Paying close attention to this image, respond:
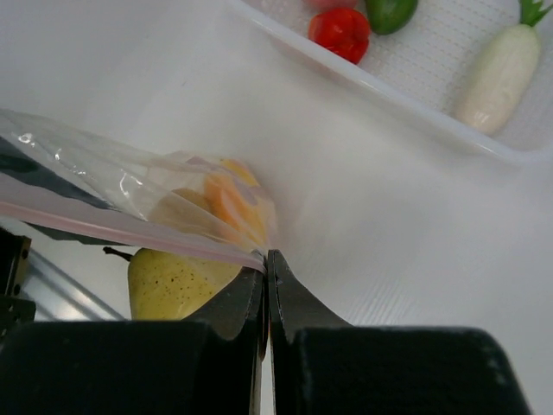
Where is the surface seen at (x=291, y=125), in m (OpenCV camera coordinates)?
(0.018, -0.101, 0.407)

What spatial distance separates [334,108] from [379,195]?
4.63 inches

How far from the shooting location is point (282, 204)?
39.6 cm

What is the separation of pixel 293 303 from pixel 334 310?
0.306 metres

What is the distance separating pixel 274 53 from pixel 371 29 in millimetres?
117

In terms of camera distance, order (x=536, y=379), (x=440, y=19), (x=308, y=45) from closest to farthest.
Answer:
(x=308, y=45)
(x=536, y=379)
(x=440, y=19)

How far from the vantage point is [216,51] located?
42.7 cm

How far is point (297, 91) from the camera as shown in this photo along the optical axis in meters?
0.412

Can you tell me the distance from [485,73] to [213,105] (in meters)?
0.302

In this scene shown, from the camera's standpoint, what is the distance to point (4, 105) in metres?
0.439

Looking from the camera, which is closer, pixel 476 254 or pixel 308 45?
pixel 308 45

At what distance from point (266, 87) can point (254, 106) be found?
2.8 cm

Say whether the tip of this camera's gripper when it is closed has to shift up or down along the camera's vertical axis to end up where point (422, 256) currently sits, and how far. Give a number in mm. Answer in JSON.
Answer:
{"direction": "down", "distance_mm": 31}

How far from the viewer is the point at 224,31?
0.429 metres

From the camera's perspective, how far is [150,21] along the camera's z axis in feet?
1.441

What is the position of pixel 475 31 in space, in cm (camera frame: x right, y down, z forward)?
(23.8, -21.4, 40.0)

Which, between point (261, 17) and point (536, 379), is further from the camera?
point (536, 379)

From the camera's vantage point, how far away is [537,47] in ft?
1.117

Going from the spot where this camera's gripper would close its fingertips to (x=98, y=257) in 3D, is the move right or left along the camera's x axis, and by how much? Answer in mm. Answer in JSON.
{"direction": "left", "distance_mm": 210}

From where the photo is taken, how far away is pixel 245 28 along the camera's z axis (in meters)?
0.427

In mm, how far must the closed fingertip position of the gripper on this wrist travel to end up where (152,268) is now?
67

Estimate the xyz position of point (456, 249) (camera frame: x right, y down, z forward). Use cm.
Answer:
(20.1, 4.4, 37.5)

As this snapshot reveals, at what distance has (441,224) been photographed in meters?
0.379

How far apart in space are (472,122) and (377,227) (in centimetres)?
14.6

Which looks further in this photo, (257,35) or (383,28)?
(257,35)

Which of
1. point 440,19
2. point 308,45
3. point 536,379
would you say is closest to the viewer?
point 308,45

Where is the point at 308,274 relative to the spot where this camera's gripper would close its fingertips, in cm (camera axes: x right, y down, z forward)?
(4.0, 5.2, 23.4)
